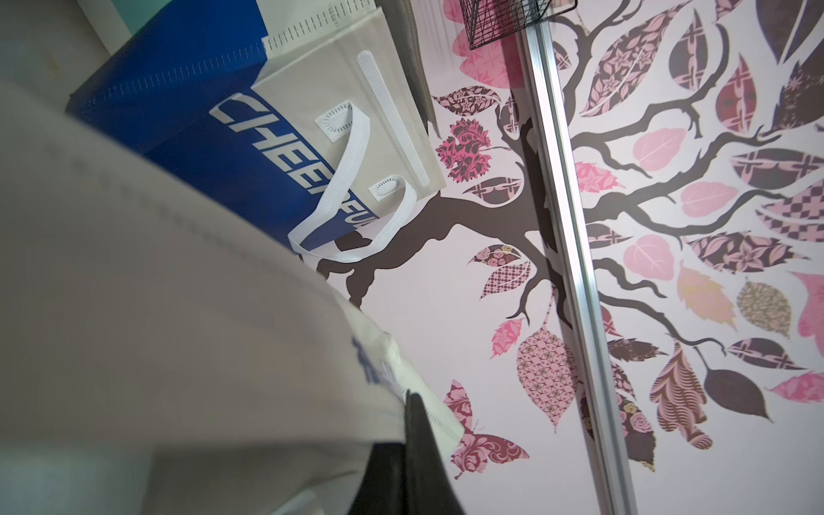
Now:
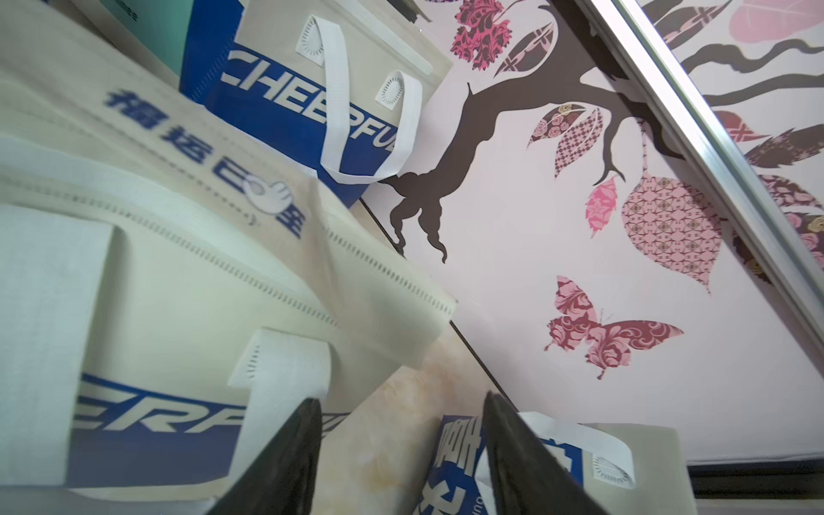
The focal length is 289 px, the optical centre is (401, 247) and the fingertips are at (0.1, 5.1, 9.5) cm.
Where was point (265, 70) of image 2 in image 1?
[270, 123]
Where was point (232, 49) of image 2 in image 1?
[242, 93]
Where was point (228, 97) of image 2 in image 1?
[208, 130]
